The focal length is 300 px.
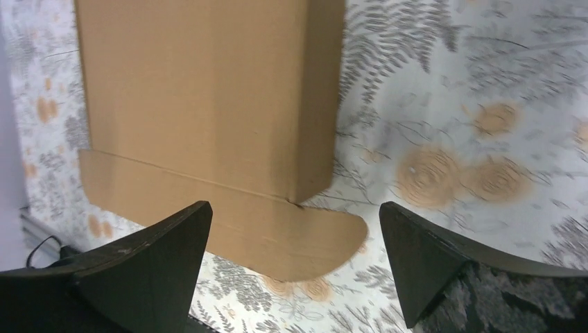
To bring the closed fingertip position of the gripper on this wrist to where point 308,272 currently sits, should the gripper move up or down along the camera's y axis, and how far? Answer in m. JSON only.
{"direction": "down", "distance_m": 0.051}

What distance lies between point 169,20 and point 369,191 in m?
0.203

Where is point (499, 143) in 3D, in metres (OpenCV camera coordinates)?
(0.127, -0.016, 0.186)

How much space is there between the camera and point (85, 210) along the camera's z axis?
1.594 feet

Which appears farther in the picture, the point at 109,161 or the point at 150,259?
the point at 109,161

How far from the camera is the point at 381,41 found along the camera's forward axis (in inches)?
8.31

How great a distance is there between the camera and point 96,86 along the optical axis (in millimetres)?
295

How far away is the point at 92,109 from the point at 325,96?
24.9 cm

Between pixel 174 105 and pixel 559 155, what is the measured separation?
0.867 feet

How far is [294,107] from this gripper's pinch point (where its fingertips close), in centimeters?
6.8

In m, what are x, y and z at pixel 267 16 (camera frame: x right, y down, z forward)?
(-0.018, -0.095, 0.185)

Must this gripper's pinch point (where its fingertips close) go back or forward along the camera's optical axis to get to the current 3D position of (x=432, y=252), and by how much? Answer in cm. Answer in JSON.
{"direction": "back", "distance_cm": 5.6}

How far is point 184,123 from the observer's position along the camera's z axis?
0.238 metres

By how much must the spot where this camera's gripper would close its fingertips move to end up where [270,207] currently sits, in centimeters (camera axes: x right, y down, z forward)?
(-1.7, 0.8, 5.8)

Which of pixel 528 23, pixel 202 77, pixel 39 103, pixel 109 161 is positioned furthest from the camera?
pixel 39 103

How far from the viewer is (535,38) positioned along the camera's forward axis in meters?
0.169

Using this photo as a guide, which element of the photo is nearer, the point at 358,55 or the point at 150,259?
the point at 150,259

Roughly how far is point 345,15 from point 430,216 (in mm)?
159

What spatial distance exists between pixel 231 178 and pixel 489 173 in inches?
6.85

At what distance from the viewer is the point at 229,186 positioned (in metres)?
0.224

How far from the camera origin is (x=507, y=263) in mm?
73

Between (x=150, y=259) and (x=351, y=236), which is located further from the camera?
(x=351, y=236)

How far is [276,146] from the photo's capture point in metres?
0.197

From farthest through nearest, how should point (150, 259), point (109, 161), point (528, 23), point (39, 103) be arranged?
point (39, 103) → point (109, 161) → point (528, 23) → point (150, 259)

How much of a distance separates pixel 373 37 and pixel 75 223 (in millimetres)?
560

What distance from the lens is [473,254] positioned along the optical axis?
0.080m

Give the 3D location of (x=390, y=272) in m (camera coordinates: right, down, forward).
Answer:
(0.074, 0.082, 0.237)
